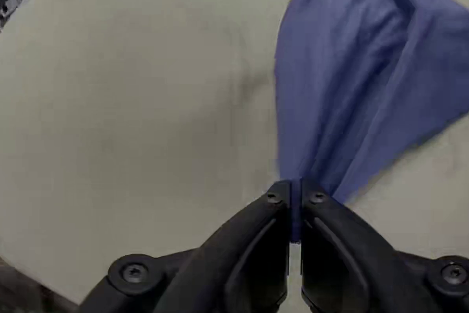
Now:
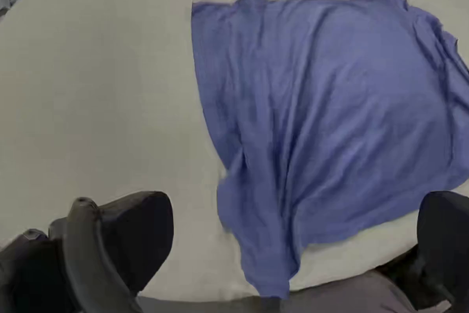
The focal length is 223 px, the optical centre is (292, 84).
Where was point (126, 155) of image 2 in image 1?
[121, 172]
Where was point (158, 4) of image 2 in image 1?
out of view
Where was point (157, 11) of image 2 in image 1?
out of view
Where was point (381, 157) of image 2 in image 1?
moved
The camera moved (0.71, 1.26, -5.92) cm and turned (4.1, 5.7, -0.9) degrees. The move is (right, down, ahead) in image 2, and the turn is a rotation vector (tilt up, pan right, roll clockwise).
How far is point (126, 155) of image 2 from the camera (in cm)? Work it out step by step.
Match in image 1: (121, 172)
Lens distortion: too large to triangulate
Estimated depth ~ 19.8 cm
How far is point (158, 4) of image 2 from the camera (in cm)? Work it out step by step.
Match in image 1: out of view, so can't triangulate
Estimated depth ~ 36.4 cm
